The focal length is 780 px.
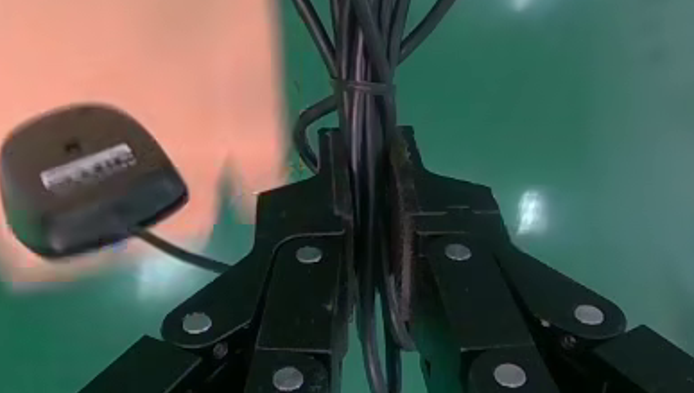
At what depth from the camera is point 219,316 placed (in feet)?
0.343

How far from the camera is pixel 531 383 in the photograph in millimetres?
90

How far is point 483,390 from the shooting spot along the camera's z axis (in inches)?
3.51

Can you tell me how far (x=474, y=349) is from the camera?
0.312 ft
